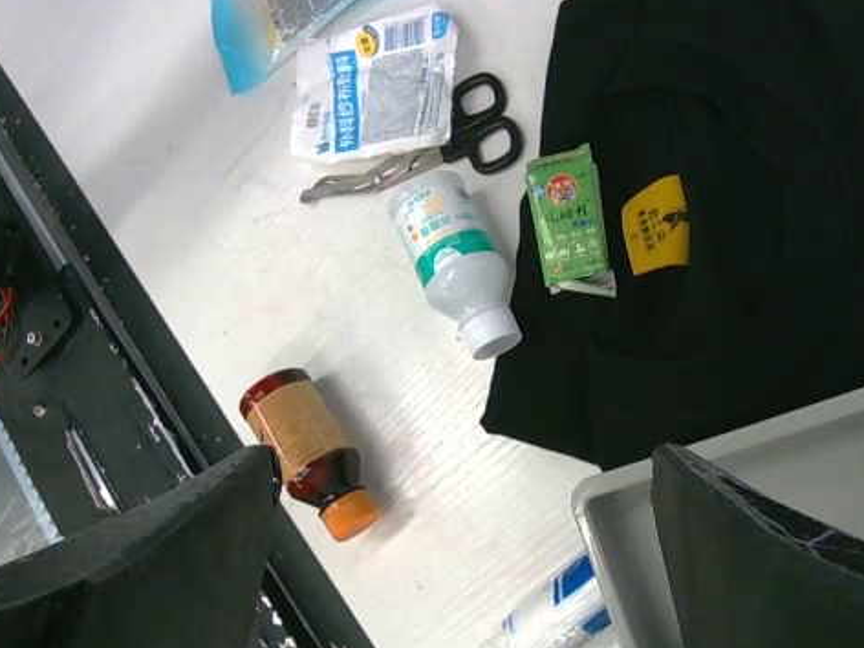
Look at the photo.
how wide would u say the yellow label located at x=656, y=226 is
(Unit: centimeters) 3.0 centimeters
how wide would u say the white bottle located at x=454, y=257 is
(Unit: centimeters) 4.5 centimeters
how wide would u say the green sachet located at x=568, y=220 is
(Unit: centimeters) 3.3 centimeters
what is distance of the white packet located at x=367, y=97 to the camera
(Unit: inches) 16.8 inches
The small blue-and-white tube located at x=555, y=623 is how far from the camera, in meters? 0.339 meters
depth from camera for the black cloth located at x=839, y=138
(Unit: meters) 0.319 meters
